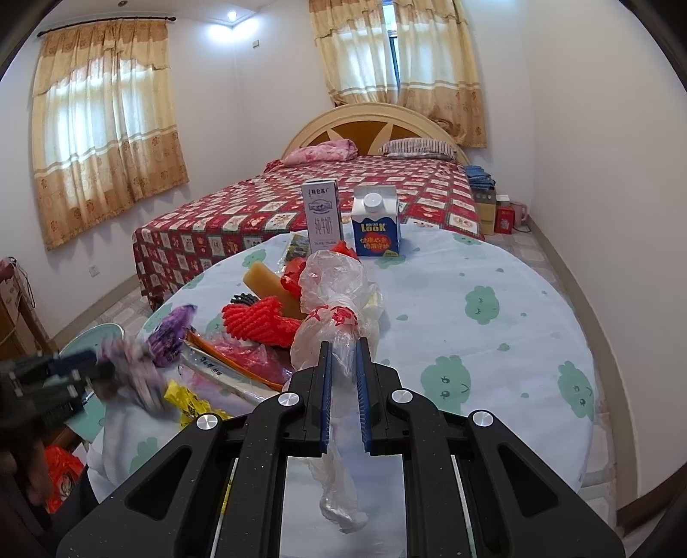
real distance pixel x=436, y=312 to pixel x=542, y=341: 0.13 meters
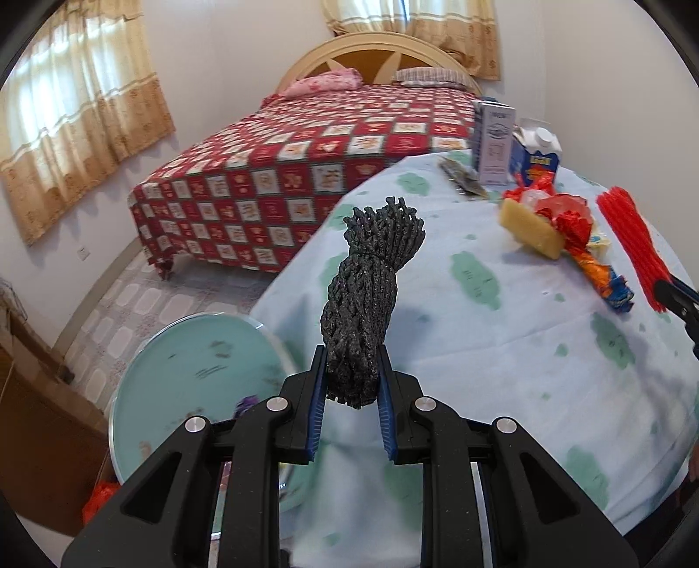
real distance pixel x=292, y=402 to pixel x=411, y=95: 1.65 meters
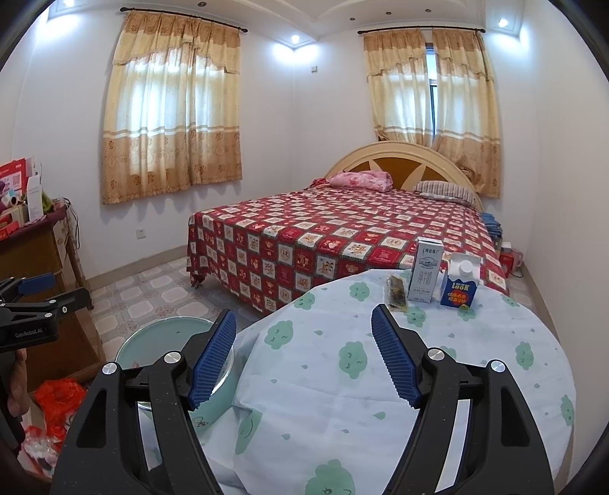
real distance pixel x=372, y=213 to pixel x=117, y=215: 2.05 meters
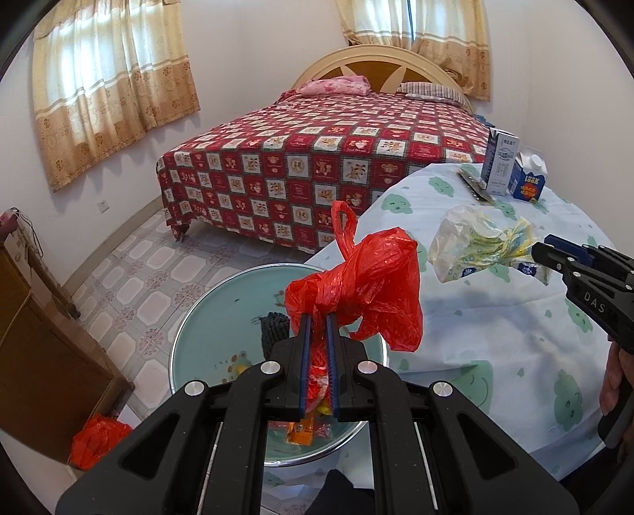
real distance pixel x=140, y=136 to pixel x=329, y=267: 1.99 meters
